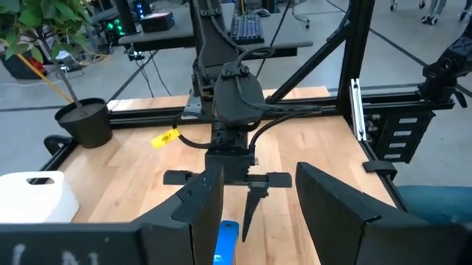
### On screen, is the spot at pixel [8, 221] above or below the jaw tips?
Below.

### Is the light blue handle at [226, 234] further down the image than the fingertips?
Yes.

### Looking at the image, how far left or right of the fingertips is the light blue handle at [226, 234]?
Left 27 millimeters.

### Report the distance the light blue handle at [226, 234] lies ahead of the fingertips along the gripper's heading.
178 millimeters.

